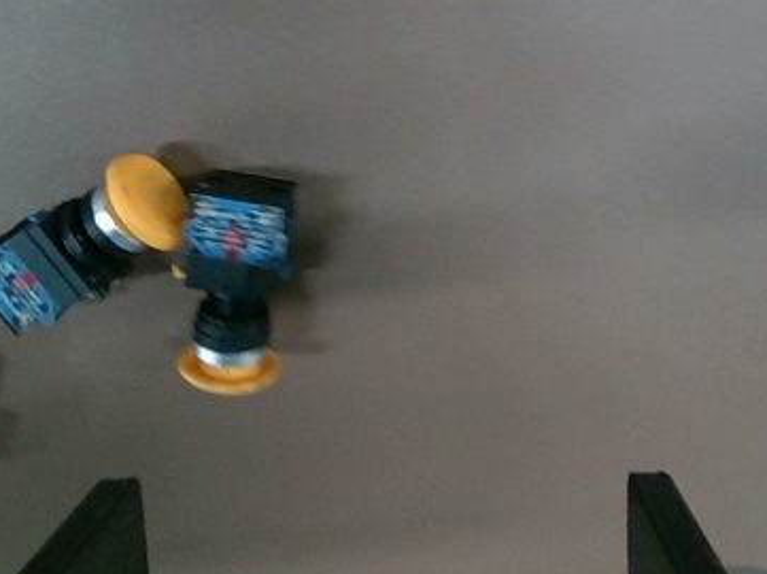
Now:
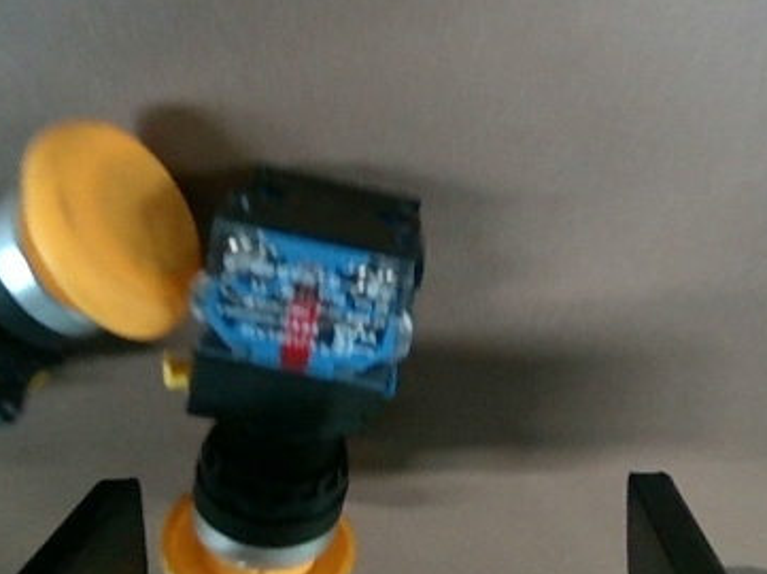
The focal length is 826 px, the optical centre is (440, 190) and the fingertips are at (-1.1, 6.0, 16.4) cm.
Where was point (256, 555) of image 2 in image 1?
[223, 357]
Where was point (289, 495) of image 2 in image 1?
[238, 327]
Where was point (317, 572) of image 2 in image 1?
[258, 369]
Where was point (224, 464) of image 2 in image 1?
[205, 313]
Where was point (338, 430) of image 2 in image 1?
[257, 292]
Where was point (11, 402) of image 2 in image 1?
[104, 288]
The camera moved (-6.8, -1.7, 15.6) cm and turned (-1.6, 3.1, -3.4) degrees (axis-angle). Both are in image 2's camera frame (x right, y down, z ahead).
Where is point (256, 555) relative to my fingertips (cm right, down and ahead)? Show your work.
Same point in image 1: (223, 357)
Lens distortion: small
Corrected for the turn = (223, 357) rotated by (1.6, -3.1, 3.4) degrees = (167, 321)
Parallax in y = 321 − 555 = -234 px
Pixels from centre = 321 − 190 = 131 px
Depth = (focal length × move down − pixels from centre × move ahead) ÷ parallax = (826 × (-1.7) − 131 × 15.6) ÷ (-234) = (-1404.2 − 2043.6) ÷ (-234) = -3447.8 ÷ (-234) = 14.7 cm
Right of the camera = (x − centre x) × depth ÷ focal length = (256 − 440) × 14.7 ÷ 826 = -3.3 cm
Down from the camera = (y − centre y) × depth ÷ focal length = (555 − 190) × 14.7 ÷ 826 = 6.5 cm
Offset = (right, down, depth) − fingertips = (-3.3, 6.5, 14.7) − (-1.1, 6.0, 16.4) = (-2.2, 0.5, -1.7) cm
If I closed now, would that point be between the fingertips? maybe
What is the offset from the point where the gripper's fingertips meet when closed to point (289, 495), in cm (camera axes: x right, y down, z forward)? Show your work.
Same point in image 1: (238, 327)
Lens distortion: small
Corrected for the turn = (238, 327) rotated by (1.6, -3.1, 3.4) degrees = (184, 292)
Parallax in y = 292 − 495 = -203 px
Pixels from centre = 292 − 190 = 102 px
Depth = (focal length × move down − pixels from centre × move ahead) ÷ parallax = (826 × (-1.7) − 102 × 15.6) ÷ (-203) = (-1404.2 − 1591.2) ÷ (-203) = -2995.4 ÷ (-203) = 14.8 cm
Right of the camera = (x − centre x) × depth ÷ focal length = (289 − 440) × 14.8 ÷ 826 = -2.7 cm
Down from the camera = (y − centre y) × depth ÷ focal length = (495 − 190) × 14.8 ÷ 826 = 5.5 cm
Offset = (right, down, depth) − fingertips = (-2.7, 5.5, 14.8) − (-1.1, 6.0, 16.4) = (-1.6, -0.5, -1.6) cm
If I closed now, would that point be between the fingertips? yes
